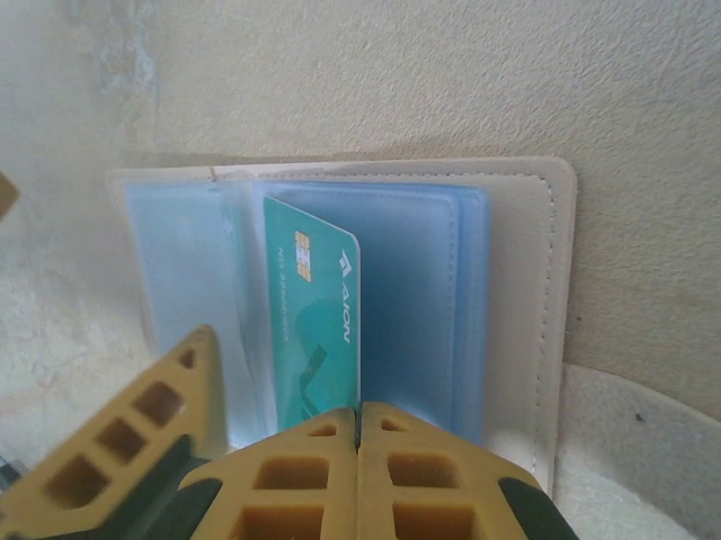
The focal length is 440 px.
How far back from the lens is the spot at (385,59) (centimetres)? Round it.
Roughly 10 cm.
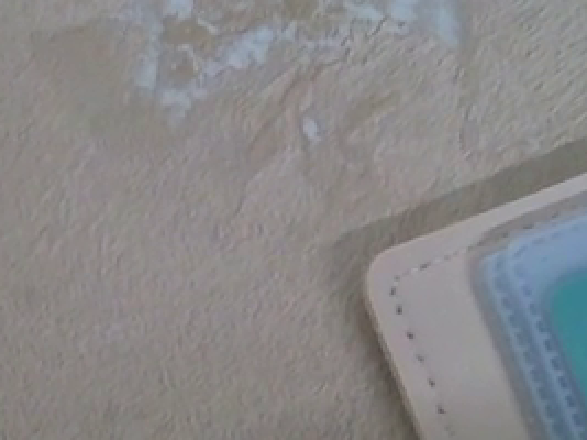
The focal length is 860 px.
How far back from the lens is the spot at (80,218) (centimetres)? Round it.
Roughly 11 cm.
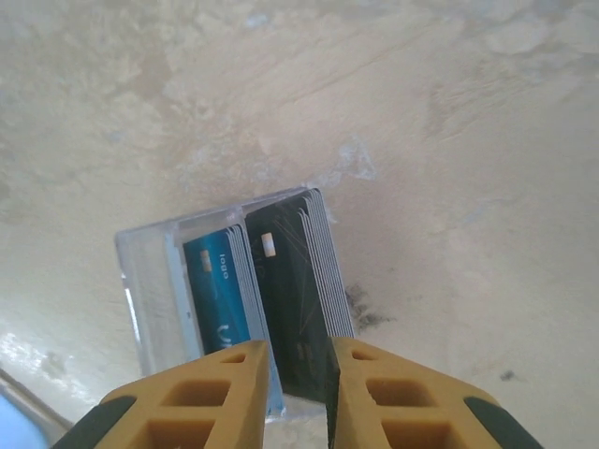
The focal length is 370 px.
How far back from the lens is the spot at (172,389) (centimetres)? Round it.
Roughly 7 cm.
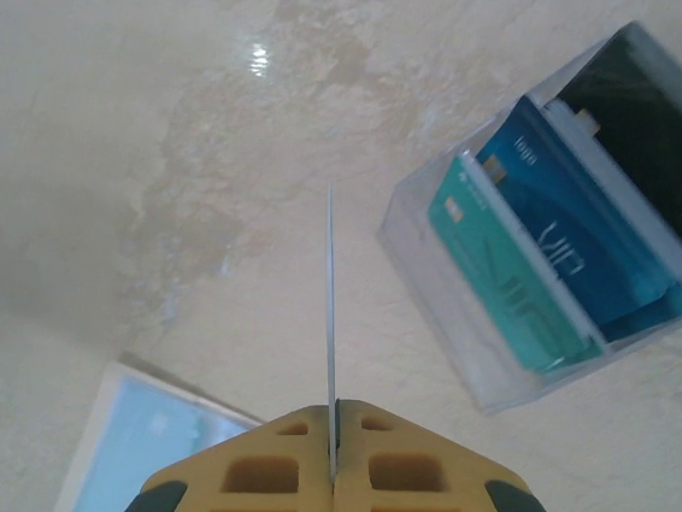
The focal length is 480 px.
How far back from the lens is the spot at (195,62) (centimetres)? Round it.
Roughly 31 cm.
